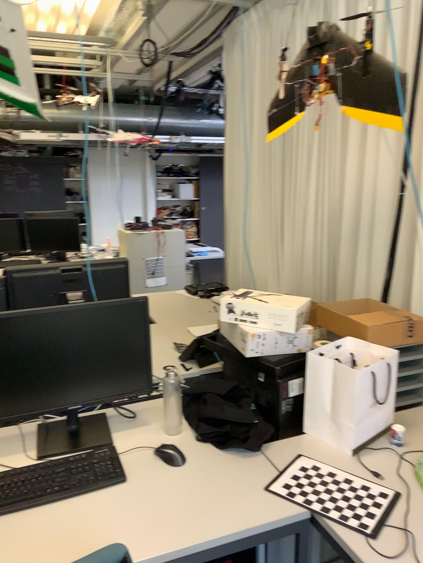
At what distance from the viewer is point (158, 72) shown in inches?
188

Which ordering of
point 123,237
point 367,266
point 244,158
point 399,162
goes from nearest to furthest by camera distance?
point 399,162
point 367,266
point 244,158
point 123,237

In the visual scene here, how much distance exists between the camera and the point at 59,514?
1.25 metres

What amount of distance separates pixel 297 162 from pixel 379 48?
993 mm

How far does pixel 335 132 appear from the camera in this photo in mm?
2619

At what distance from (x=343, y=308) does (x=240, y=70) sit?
2393 millimetres

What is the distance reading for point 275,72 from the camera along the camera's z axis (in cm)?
312

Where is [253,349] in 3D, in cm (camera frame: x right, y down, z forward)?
(15, 27, 170)

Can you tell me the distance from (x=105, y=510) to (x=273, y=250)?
2445mm

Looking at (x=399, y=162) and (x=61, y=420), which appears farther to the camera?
(x=399, y=162)

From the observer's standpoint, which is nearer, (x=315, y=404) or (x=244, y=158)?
(x=315, y=404)

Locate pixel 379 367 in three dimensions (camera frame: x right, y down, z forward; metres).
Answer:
(0.60, 0.33, 1.66)

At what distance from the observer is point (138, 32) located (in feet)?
13.1

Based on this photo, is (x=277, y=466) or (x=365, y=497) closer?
(x=365, y=497)

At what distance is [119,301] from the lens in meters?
1.72

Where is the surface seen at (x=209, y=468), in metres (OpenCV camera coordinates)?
(0.00, 0.60, 1.46)

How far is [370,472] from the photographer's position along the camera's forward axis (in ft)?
4.69

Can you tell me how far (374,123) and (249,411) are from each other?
1.04m

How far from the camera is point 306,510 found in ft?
4.19

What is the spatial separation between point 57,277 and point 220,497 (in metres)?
1.30

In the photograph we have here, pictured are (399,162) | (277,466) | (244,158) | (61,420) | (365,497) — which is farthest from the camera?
(244,158)

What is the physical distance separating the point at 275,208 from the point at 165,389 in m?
1.74

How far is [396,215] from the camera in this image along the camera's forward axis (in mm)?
2219
